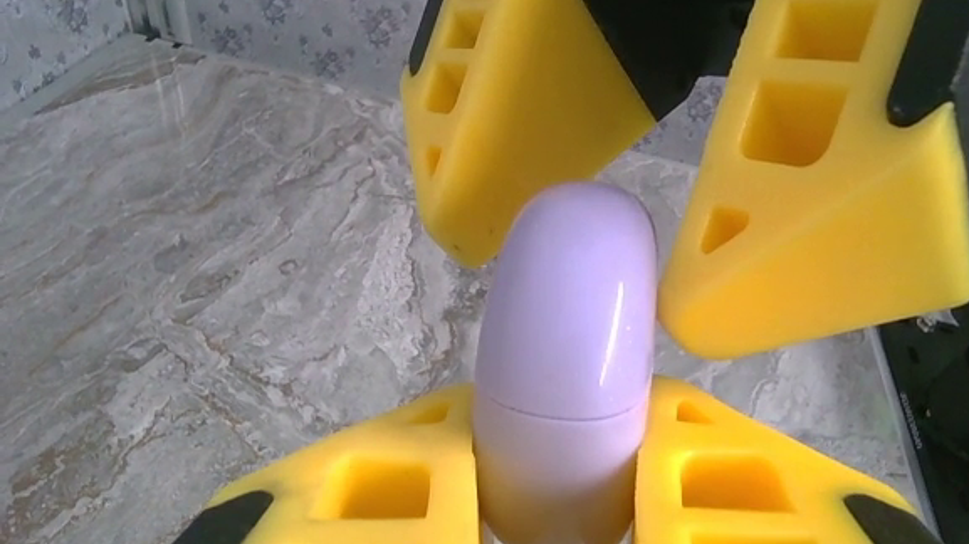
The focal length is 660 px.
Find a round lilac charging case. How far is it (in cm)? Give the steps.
Pixel: (565, 345)
Edges: (478, 363), (651, 382)
Apparent span = sqrt((651 - 478)^2 + (382 - 363)^2) = 174 px
Actual span ≈ 1.9 cm
Distance = focal length * actual span / apparent span = 660 * 1.9 / 174 = 7.2 cm
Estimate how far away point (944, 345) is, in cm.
50.5
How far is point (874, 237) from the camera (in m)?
0.073
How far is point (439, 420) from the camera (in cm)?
8.0
